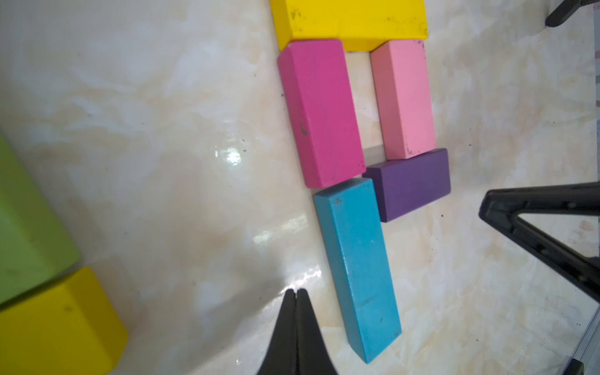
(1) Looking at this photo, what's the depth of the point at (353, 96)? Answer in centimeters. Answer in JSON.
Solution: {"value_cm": 11.9}
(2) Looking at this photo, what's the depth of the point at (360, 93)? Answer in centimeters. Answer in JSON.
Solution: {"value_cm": 12.1}
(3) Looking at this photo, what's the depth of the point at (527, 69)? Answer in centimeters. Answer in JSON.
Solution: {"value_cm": 21.2}
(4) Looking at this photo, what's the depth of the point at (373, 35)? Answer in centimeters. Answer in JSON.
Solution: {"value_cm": 10.4}
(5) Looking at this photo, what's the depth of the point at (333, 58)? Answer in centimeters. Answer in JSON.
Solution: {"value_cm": 9.5}
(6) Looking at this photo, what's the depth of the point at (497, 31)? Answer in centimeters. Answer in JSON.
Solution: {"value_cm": 18.3}
